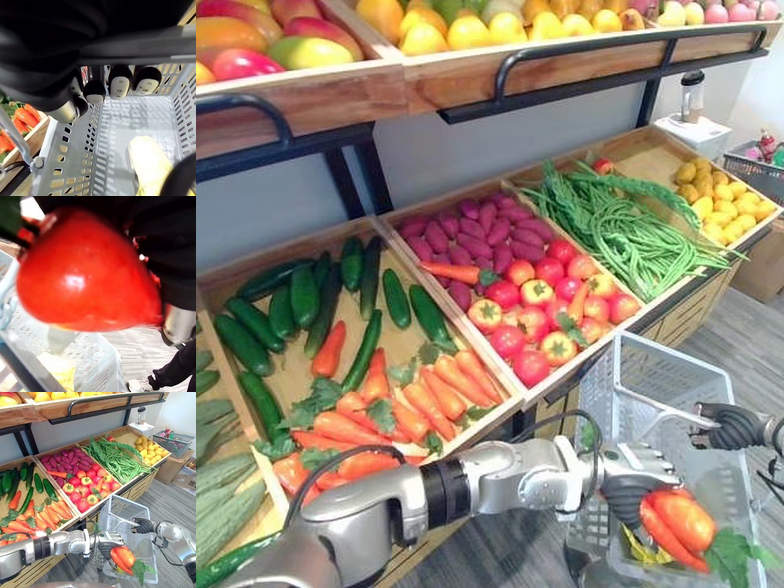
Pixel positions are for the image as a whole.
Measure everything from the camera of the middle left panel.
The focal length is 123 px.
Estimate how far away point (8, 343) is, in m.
0.12
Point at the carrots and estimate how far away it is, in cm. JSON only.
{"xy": [86, 274], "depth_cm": 5.6}
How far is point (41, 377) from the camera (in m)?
0.11
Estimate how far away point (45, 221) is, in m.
0.06
